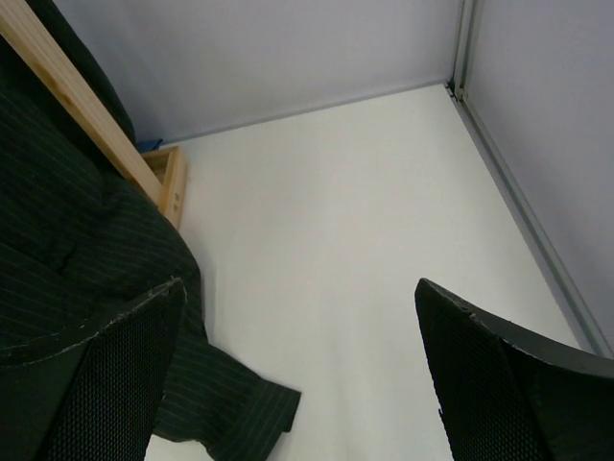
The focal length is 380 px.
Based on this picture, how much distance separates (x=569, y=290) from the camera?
47.1 cm

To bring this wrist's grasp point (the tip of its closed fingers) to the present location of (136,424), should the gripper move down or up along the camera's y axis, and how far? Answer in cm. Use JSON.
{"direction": "down", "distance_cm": 3.5}

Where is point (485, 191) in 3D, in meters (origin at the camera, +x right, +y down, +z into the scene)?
(0.271, -0.064, 0.567)

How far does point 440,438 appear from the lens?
1.303ft

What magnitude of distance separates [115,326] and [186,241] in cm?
54.8

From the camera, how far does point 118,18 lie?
2.004 feet

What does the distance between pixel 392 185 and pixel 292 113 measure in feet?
0.965

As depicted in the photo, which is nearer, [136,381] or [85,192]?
[136,381]

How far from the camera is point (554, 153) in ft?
1.577

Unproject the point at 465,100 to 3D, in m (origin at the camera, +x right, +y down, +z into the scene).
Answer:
(0.304, -0.255, 0.715)

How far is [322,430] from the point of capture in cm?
42.3

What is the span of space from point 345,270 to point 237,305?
162 mm

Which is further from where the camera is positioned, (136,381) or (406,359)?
(406,359)

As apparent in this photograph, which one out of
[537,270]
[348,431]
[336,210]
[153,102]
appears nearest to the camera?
[348,431]

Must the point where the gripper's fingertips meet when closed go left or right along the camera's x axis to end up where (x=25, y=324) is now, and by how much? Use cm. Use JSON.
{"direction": "left", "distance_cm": 26.3}

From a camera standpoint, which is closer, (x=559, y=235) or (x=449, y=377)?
(x=449, y=377)

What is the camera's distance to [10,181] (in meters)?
0.370

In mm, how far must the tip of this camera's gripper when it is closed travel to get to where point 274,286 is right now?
399

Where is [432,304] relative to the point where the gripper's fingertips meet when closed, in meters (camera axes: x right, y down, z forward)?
(0.047, 0.005, -0.019)

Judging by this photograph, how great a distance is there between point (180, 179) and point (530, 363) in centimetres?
67.3

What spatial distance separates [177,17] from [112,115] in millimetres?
210

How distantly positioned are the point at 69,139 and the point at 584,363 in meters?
0.575

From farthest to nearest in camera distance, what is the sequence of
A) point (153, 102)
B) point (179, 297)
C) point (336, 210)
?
point (153, 102) → point (336, 210) → point (179, 297)

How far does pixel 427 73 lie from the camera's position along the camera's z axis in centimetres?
73.8

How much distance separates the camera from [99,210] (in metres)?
0.448

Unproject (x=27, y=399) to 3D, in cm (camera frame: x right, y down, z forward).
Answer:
(-4.9, 2.9, 6.5)

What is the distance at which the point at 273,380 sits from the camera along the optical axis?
46.6 cm
